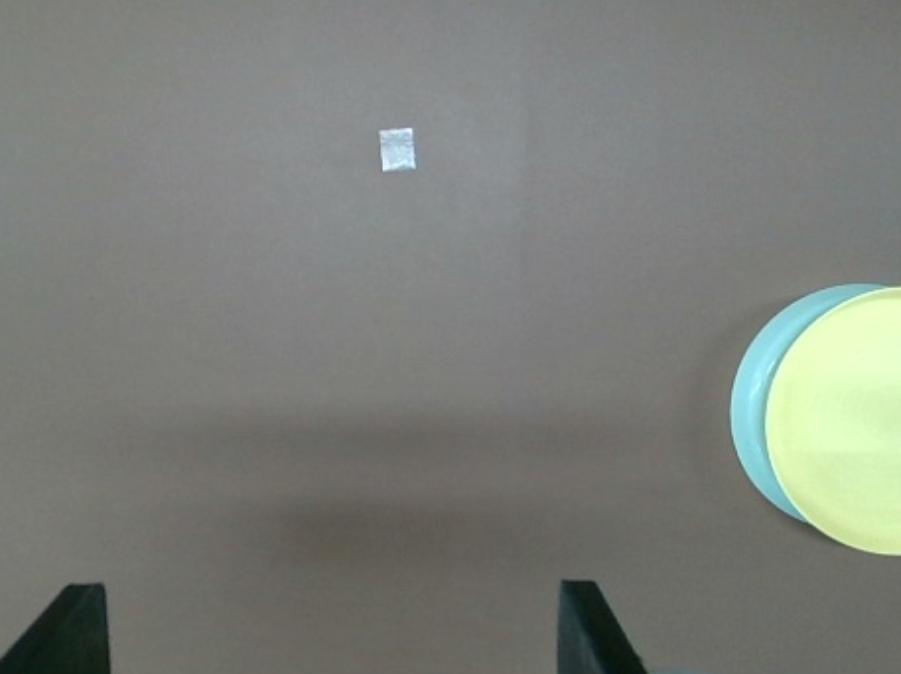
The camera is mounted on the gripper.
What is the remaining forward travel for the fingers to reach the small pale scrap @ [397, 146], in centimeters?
39.7 centimeters in the pointing direction.

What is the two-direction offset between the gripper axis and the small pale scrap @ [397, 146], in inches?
Go 0.8 inches to the right and 5.7 inches up.

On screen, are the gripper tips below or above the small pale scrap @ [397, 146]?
The gripper tips appear below the small pale scrap @ [397, 146] in the image.

